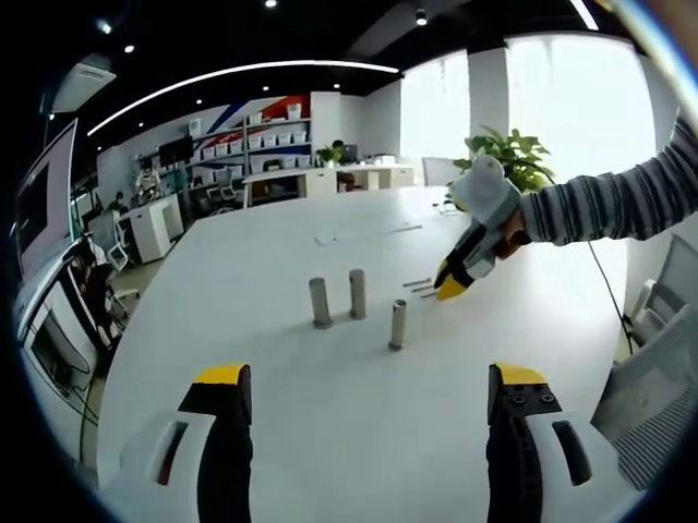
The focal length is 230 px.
[request] Please compare the spot at (395, 132) and the spot at (387, 300) and say which is nearer to the camera.
[reply] The spot at (387, 300)
[request] Please compare the spot at (325, 408) and the metal pins seen at (357, 294) and say which is nearer to the camera.
[reply] The spot at (325, 408)
[request] Please compare the spot at (420, 279) and the spot at (465, 287) and say which is nearer to the camera.
[reply] The spot at (465, 287)
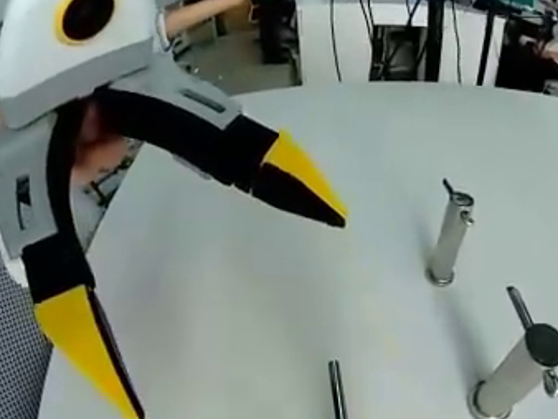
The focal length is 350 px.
[request] Please compare the spot at (502, 193) and the spot at (433, 60) and say which is nearer to the camera.
[reply] The spot at (502, 193)
[request] Please compare the spot at (61, 238) and the spot at (392, 190) and say which is nearer to the camera.
[reply] The spot at (61, 238)
[request] Please compare the spot at (131, 261) and the spot at (545, 136) and say which is nearer to the camera.
[reply] The spot at (131, 261)
